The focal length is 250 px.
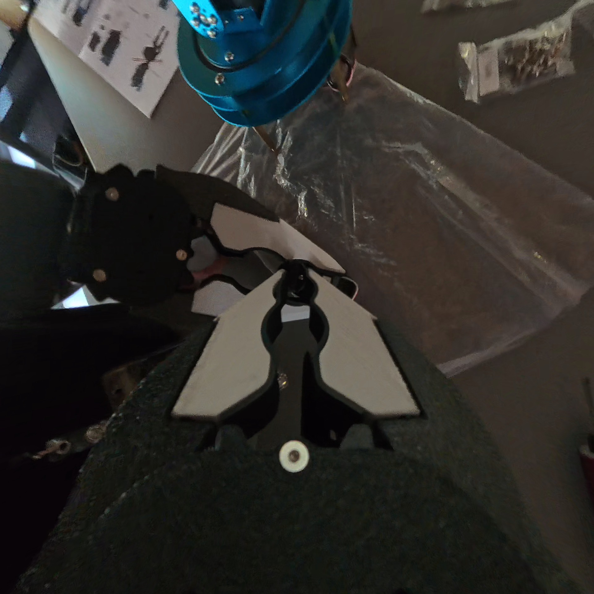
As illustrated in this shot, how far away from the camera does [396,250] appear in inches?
7.24

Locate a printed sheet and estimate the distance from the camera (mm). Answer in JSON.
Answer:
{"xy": [128, 48], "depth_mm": 324}

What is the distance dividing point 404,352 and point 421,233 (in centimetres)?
12.8

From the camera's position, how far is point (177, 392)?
0.07 meters

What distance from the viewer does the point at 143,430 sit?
0.06m

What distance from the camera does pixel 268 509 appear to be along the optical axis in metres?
0.04

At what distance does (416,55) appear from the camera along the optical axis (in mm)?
186

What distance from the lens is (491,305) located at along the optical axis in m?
0.16

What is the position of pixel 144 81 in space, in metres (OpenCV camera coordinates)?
(-0.190, -0.267, 0.309)

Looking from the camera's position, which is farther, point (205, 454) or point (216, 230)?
point (216, 230)

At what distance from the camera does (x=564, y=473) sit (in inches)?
5.58

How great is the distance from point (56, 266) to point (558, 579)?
0.412 ft

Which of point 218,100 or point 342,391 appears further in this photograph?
point 218,100

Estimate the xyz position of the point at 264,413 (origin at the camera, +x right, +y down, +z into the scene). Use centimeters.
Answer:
(-0.9, 3.5, 7.4)

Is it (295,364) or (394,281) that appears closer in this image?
(394,281)

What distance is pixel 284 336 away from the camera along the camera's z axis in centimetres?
21.6

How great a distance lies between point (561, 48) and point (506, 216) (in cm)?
10.4

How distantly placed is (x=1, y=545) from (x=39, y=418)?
0.199 ft
